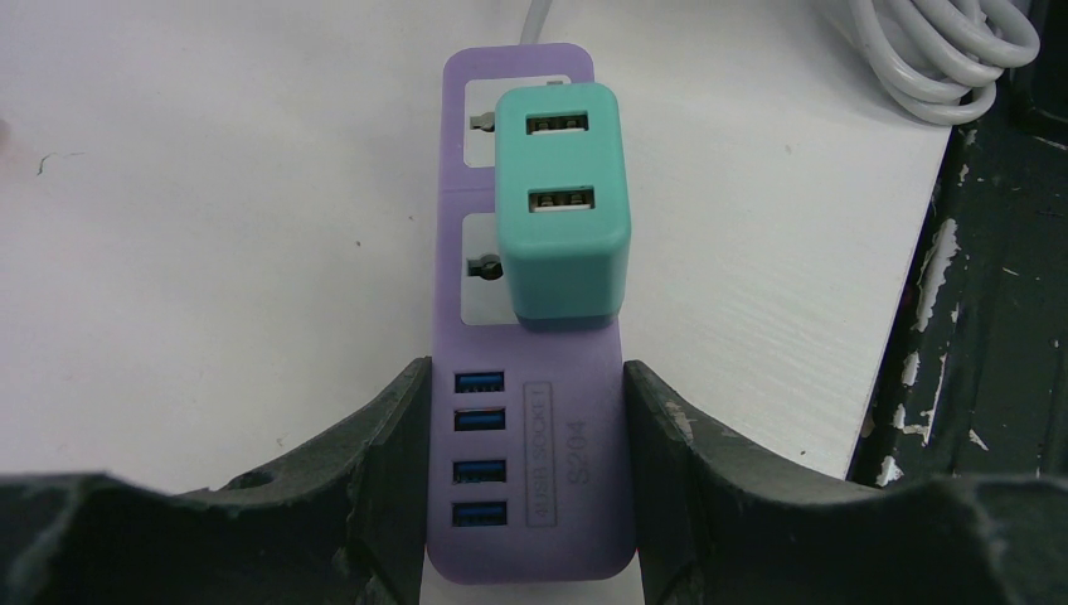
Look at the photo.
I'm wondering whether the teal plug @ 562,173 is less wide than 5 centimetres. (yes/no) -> yes
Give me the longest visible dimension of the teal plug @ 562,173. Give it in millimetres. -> 57
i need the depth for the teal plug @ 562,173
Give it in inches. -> 4.1
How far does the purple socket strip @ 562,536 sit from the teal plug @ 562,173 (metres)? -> 0.079
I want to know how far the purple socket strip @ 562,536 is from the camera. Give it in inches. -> 4.8
